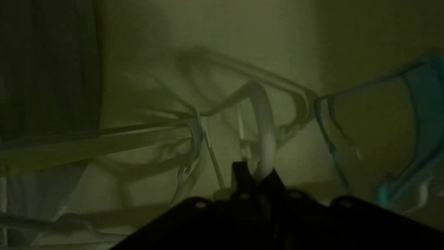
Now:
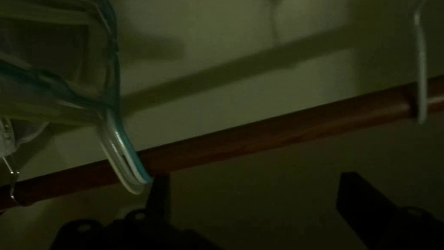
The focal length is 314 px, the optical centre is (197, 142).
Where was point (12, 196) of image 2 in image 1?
out of view
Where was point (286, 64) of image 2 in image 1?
hidden
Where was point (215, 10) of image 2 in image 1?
[217, 149]
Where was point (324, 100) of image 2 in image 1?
hidden
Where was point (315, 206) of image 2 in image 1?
out of view
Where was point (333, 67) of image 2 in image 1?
hidden
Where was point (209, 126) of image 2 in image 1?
out of view
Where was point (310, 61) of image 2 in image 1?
hidden
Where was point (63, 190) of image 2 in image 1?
out of view
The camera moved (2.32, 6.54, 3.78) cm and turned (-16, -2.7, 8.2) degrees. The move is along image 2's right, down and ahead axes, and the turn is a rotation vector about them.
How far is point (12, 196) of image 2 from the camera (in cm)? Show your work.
Same point in image 1: out of view, so can't triangulate
Depth ~ 42.2 cm
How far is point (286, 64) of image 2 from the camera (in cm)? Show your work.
Same point in image 1: hidden, so can't triangulate
Depth ~ 54.5 cm
